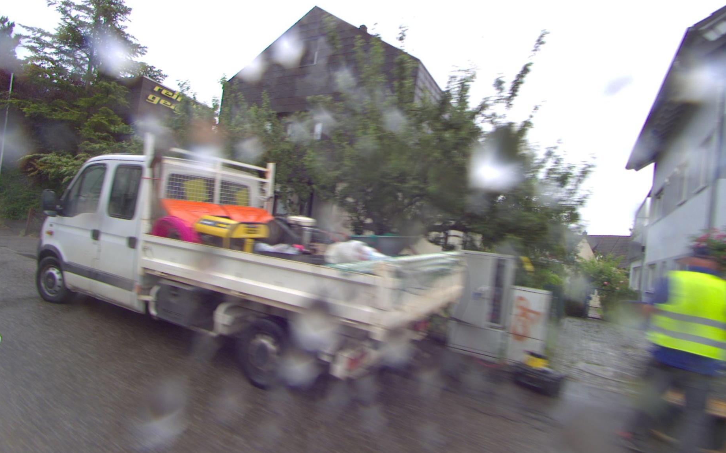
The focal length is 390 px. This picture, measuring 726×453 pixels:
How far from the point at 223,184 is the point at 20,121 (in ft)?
62.9

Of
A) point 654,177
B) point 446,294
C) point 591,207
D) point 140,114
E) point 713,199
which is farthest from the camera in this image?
point 140,114

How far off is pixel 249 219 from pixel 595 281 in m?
22.6

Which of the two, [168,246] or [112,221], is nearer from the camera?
[168,246]

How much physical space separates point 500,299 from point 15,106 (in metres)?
20.0

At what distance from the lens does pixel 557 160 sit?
6828mm

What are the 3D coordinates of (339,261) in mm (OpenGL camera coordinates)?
(-229, -341, -3859)

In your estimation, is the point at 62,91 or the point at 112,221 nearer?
the point at 112,221

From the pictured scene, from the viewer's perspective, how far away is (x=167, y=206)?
4.53 m

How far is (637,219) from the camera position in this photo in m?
20.3

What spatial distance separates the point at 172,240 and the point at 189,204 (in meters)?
0.71

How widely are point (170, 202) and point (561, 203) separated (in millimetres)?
5944

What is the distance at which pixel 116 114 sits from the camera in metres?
20.2

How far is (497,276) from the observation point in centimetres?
565

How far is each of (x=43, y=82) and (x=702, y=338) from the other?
22269 millimetres

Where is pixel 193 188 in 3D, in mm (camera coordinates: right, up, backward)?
(-2148, 457, -4979)

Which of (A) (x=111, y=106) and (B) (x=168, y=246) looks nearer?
(B) (x=168, y=246)

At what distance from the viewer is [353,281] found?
305 centimetres

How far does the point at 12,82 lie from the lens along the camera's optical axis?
1741cm

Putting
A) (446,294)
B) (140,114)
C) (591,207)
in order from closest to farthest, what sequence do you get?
(446,294) < (591,207) < (140,114)

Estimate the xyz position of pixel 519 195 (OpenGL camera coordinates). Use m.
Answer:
(2.13, 0.40, -5.29)

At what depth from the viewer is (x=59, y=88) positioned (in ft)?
59.2

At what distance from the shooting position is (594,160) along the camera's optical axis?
5.20 meters
